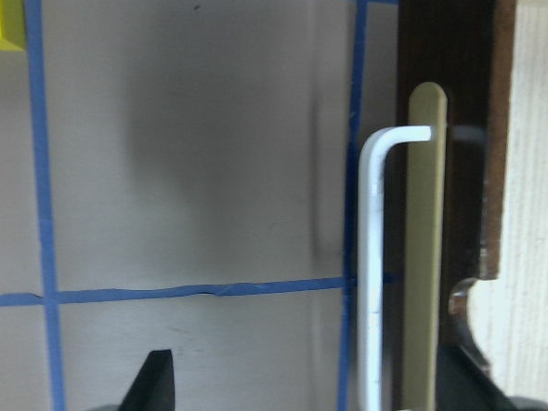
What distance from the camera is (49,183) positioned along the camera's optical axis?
0.31 metres

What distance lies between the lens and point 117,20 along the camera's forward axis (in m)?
0.30

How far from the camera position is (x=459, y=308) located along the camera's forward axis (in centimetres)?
23.5

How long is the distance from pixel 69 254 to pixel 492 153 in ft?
0.95

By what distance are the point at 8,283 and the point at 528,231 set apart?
1.180 ft

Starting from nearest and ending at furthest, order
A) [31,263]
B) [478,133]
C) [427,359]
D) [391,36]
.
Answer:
[478,133], [427,359], [31,263], [391,36]

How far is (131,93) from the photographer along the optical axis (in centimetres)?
31.6

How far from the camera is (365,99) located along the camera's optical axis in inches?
14.32

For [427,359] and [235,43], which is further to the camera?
[235,43]

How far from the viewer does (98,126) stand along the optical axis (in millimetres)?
314

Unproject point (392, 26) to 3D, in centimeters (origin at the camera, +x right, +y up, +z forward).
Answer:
(9.9, 14.9, 35.9)

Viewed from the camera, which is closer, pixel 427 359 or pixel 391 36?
pixel 427 359

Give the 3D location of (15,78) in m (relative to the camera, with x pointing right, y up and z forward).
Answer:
(-0.179, 0.088, 0.294)

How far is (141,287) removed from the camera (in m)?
0.34

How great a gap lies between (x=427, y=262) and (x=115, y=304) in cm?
23.6

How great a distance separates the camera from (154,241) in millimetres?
339

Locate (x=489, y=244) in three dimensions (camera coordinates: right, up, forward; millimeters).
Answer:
(105, -19, 212)

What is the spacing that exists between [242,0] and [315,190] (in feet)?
0.52

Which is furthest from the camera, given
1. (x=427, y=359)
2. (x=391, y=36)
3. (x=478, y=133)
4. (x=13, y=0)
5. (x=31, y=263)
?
(x=391, y=36)

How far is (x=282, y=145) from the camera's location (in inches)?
13.86

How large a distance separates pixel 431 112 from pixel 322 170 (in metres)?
0.13

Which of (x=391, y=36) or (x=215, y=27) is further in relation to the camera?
(x=391, y=36)

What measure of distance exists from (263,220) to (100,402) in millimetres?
198
